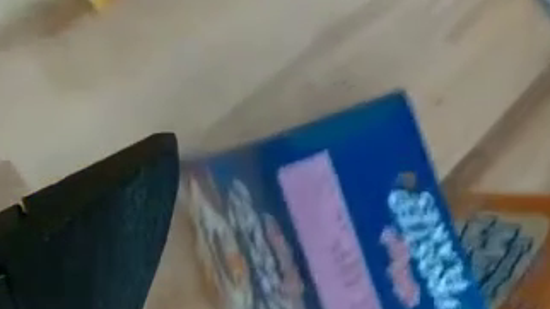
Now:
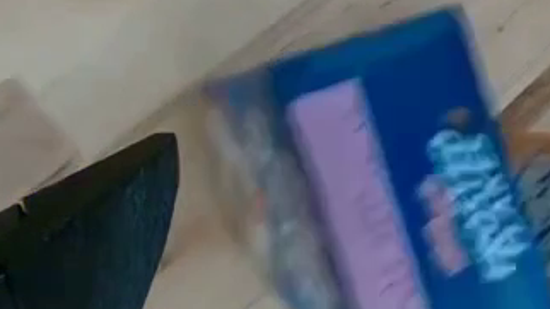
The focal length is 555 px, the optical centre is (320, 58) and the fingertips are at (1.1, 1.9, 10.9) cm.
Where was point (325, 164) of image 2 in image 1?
[303, 222]
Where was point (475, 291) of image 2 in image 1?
out of view
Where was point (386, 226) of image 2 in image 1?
[354, 271]
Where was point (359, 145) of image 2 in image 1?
[331, 205]
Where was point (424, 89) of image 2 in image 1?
[381, 157]
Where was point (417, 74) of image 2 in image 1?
[373, 146]
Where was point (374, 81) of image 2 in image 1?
[340, 152]
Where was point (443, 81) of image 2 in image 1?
[396, 150]
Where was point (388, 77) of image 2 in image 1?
[353, 149]
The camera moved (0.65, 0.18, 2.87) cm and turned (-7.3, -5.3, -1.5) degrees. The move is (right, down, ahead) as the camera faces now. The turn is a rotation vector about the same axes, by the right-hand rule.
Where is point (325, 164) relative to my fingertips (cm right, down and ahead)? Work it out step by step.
In image 1: (303, 222)
Lens distortion: small
With the camera's turn undone = (303, 222) rotated by (7.3, 5.3, 1.5) degrees = (351, 148)
Shift in x = 351 − 325 = 26 px
Pixels from centre = 351 − 320 = 31 px
Depth = (focal length × move right − pixels from centre × move ahead) ÷ shift = (555 × 0.65 − 31 × 2.87) ÷ 26 = (360.75 − 88.97) ÷ 26 = 271.78 ÷ 26 = 10.5 cm
Right of the camera = (x − centre x) × depth ÷ focal length = (325 − 320) × 10.5 ÷ 555 = 0.1 cm
Down from the camera = (y − centre y) × depth ÷ focal length = (164 − 58) × 10.5 ÷ 555 = 2.0 cm
Offset = (right, down, depth) − fingertips = (0.1, 2.0, 10.5) − (1.1, 1.9, 10.9) = (-1.0, 0.1, -0.4) cm
Is that point where the fingertips would close? yes
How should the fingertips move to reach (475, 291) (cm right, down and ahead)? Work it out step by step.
In image 1: out of view, so can't triangulate
Depth by eye ≈ 10.6 cm
Right of the camera = (x − centre x) × depth ÷ focal length = (475 − 320) × 10.6 ÷ 555 = 3.0 cm
Down from the camera = (y − centre y) × depth ÷ focal length = (291 − 58) × 10.6 ÷ 555 = 4.5 cm
Offset = (right, down, depth) − fingertips = (3.0, 4.5, 10.6) − (1.1, 1.9, 10.9) = (1.9, 2.6, -0.3) cm
Is that point where the fingertips would close? no
